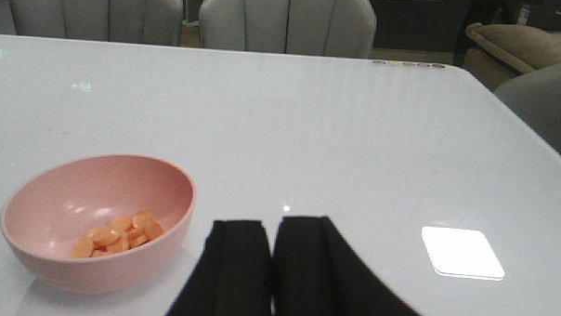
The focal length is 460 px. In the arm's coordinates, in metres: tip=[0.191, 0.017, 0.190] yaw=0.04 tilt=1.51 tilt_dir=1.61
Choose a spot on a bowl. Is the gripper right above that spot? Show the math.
Bowl: pixel (76, 196)
Spot straight below the gripper: (272, 253)
Offset right in the image: about -0.152 m
Offset up in the image: about 0.221 m
Image right, in the arm's axes = (cos(yaw), sin(yaw)) = (cos(0.04), sin(0.04)) = (0.999, 0.040)
Image up, in the arm's axes = (-sin(yaw), cos(yaw)) = (-0.040, 0.999)
Move = offset right * image right + offset up * image up = -0.152 * (0.999, 0.040) + 0.221 * (-0.040, 0.999) = (-0.161, 0.215) m
Target = tip + move = (0.191, 0.017) + (-0.161, 0.215) = (0.030, 0.232) m
Distance to move = sqrt((-0.161)^2 + 0.215^2) = 0.269 m
Lined up (within 0.02 m)? 0.269 >= 0.02, so no
